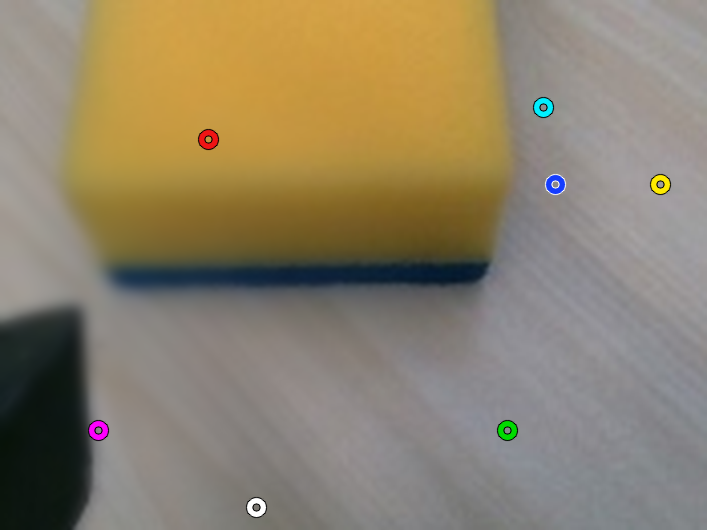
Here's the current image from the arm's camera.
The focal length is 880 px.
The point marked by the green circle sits 14.9 cm from the camera.
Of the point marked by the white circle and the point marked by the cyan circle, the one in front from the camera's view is the point marked by the white circle.
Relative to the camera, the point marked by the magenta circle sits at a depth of 14.9 cm.
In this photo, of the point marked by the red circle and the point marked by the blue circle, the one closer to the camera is the point marked by the red circle.
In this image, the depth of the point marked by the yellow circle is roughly 17.0 cm.
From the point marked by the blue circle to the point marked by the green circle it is 5.0 cm.
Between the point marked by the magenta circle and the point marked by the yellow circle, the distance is 11.3 cm.
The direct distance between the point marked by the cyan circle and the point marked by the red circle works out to 7.5 cm.
